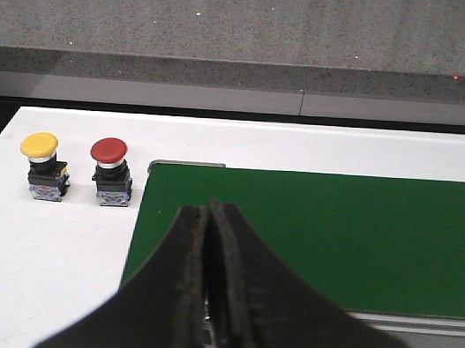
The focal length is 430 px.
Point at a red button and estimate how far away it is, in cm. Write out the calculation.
Location: (108, 151)
Opposite edges: (91, 150), (126, 150)
Apparent span = 126 - 91 = 35 px
Actual span: about 3.7 cm
Depth = focal length * actual span / apparent span = 430 * 3.7 / 35 = 45.5 cm
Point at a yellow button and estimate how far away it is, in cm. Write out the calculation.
Location: (39, 144)
Opposite edges: (21, 145), (57, 145)
Apparent span = 57 - 21 = 36 px
Actual span: about 3.7 cm
Depth = focal length * actual span / apparent span = 430 * 3.7 / 36 = 44.2 cm
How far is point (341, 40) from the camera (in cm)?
64.3
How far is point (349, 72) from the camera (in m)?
0.576
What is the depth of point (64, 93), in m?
0.651
